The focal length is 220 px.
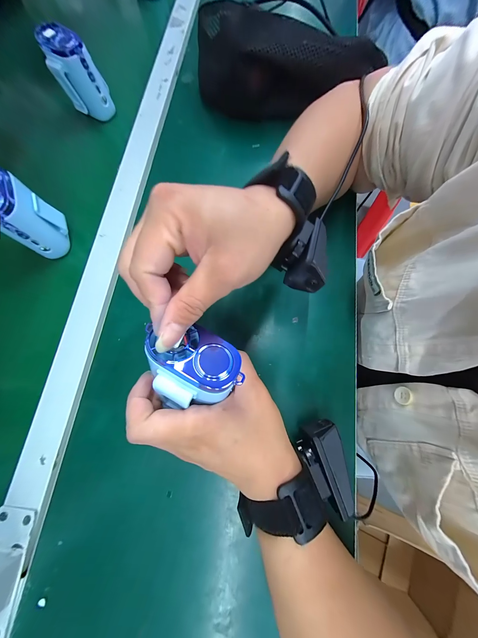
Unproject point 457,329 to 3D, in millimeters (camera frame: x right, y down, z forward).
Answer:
(158, 8, 157)

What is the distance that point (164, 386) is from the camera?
0.476ft

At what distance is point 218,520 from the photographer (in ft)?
0.681

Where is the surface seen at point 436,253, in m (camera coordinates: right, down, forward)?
(0.151, -0.050, 0.167)

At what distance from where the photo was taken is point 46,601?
0.198 m

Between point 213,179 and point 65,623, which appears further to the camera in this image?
point 213,179

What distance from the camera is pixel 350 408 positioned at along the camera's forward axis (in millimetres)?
234

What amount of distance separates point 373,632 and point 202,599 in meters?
0.142

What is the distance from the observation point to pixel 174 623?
0.619 ft

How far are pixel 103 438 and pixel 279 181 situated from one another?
0.292 m

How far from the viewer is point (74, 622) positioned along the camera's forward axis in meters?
0.194

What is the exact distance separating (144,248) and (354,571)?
0.839ft

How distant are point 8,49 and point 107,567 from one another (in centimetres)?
100.4

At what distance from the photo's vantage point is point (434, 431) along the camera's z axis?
0.538 ft

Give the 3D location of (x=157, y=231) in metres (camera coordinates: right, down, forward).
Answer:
(-0.042, -0.045, 0.113)

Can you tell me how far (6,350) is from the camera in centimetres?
54.2

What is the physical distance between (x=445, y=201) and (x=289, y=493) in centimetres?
23.6

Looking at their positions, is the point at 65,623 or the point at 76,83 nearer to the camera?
the point at 65,623

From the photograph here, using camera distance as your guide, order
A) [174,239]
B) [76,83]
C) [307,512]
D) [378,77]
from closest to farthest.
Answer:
[174,239], [307,512], [378,77], [76,83]

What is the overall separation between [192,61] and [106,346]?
0.488 m

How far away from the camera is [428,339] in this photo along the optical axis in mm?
172

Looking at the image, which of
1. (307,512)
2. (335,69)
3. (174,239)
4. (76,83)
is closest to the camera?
(174,239)

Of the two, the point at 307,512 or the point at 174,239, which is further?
the point at 307,512
